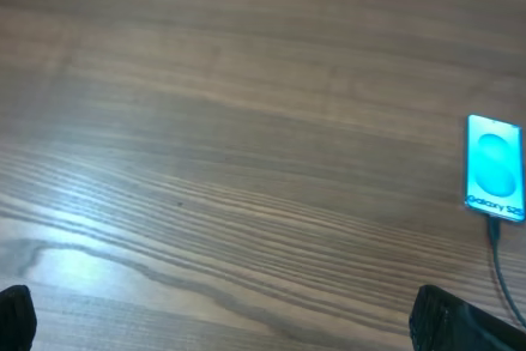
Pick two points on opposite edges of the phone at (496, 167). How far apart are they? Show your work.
Physical size ≈ 7.3 cm
Opposite edges: (467, 167), (522, 168)
Size in pixels = √((522 − 467)² + (168 − 167)²) = 55 px
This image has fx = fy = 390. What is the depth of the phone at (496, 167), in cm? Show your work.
Distance from the camera = focal length × physical size ÷ size in pixels = 390 × 7.3 ÷ 55 = 51.8 cm
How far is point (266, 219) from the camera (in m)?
0.45
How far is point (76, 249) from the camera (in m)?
0.42
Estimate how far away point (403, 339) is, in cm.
39.5
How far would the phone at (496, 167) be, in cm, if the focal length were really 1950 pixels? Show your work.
Distance from the camera = focal length × physical size ÷ size in pixels = 1950 × 7.3 ÷ 55 = 258.8 cm
